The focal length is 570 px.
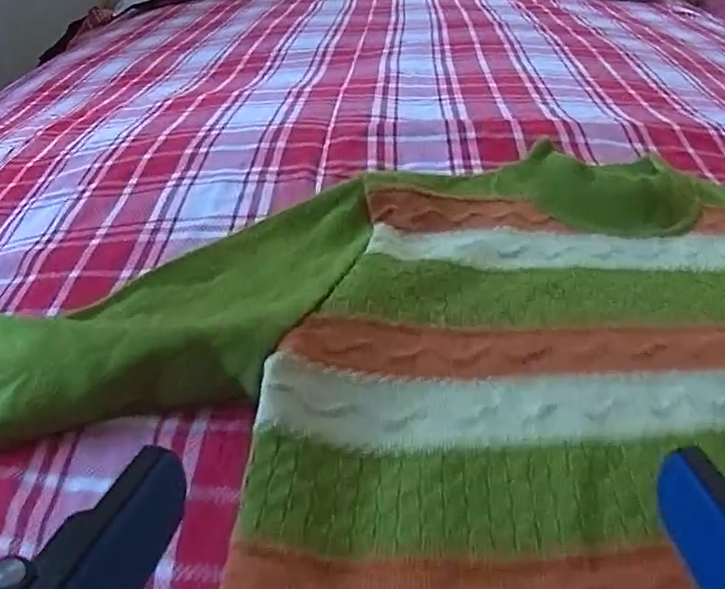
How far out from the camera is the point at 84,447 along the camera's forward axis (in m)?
0.235

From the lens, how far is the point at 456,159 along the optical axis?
1.400 feet

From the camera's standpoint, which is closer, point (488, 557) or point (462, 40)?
point (488, 557)

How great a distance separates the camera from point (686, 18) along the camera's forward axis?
3.107ft

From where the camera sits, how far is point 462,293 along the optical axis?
29.1cm

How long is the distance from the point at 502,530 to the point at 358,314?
12.5 centimetres

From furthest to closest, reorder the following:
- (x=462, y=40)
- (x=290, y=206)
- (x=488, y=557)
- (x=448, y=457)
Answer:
(x=462, y=40) → (x=290, y=206) → (x=448, y=457) → (x=488, y=557)

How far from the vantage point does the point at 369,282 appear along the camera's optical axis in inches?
11.40

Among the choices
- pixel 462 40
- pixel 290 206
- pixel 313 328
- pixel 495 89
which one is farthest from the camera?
pixel 462 40

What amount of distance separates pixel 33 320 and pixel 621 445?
0.290 meters

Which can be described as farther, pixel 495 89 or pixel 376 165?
pixel 495 89

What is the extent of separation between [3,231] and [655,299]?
18.95 inches

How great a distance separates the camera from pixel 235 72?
26.23 inches

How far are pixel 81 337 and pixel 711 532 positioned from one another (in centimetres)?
26.3

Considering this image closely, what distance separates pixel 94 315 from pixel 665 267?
1.100ft

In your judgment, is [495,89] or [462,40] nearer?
[495,89]

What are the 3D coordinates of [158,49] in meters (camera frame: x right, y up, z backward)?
(-0.350, 0.408, -0.851)

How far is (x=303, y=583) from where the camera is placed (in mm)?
176

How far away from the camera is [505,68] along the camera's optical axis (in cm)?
61.8

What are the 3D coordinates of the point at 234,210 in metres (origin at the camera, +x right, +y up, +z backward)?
(-0.090, 0.058, -0.390)

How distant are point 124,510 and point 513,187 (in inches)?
13.18

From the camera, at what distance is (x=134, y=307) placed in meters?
0.308

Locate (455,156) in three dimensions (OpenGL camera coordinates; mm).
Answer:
(72, 109, -433)
